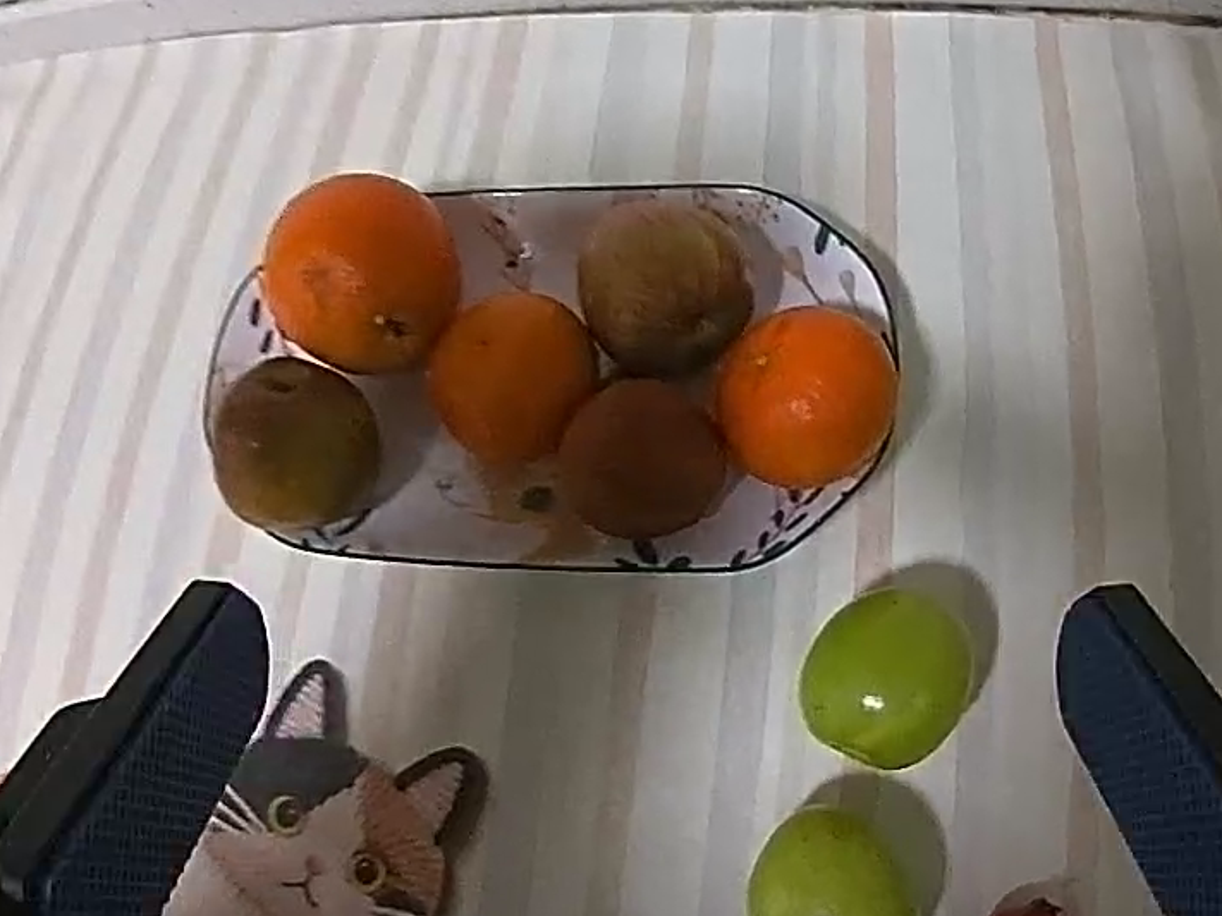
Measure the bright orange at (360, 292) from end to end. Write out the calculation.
Actual size ~ 7.4 cm
Edge pixels: (360, 174), (360, 372)
Size in the image = 372 - 174 = 198 px
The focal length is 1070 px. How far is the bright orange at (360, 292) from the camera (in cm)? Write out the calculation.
Distance = focal length * actual size / size in the image = 1070 * 7.4 / 198 = 40.0 cm
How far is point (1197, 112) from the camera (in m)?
0.444
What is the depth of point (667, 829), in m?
0.339
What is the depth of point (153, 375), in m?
0.453
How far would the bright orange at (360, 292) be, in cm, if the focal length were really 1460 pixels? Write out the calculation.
Distance = focal length * actual size / size in the image = 1460 * 7.4 / 198 = 54.6 cm
